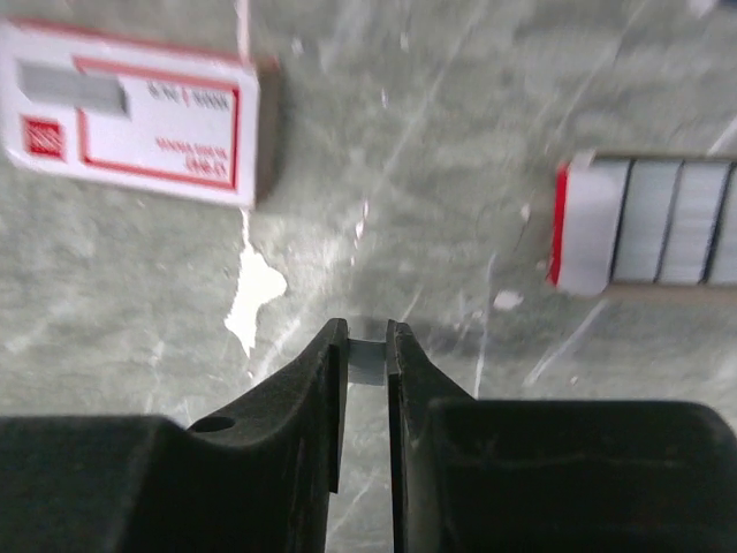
Please give distance of the spot at column 373, row 457 from the red-and-white box near column 127, row 115. (Unit: meters) Reply in plain English.

The direct distance between the spot at column 373, row 457 and the red-and-white box near column 127, row 115 works out to 0.139 metres.

What's the range from the camera to the spot at column 260, row 415? (Unit: meters) Reply in plain English.

Relative to the camera, the spot at column 260, row 415 sits at a depth of 0.083 metres.

Compare the depth of the red-and-white box near column 127, row 115 and the spot at column 366, row 283. Which is farther? Reply in plain English.

Of the red-and-white box near column 127, row 115 and the spot at column 366, row 283, the one with the larger depth is the spot at column 366, row 283.

how far is it the spot at column 203, row 122 to the spot at column 17, row 257
(Unit: meters) Reply in plain English.

Measured in 3D, the distance from the spot at column 203, row 122 to the spot at column 17, row 257 is 0.090 metres.

how far away is the spot at column 199, row 341 from the camera in this shot
(Unit: meters) Reply in plain English.

From where the picture was taken, the spot at column 199, row 341 is about 0.175 metres away.

From the camera's point of view, is the spot at column 373, row 457 or the spot at column 203, row 122 farther away? Reply in plain English.

Between the spot at column 203, row 122 and the spot at column 373, row 457, the greater distance from the camera belongs to the spot at column 373, row 457.

The spot at column 111, row 341 is less than 0.38 metres from camera, true? True or false?

True

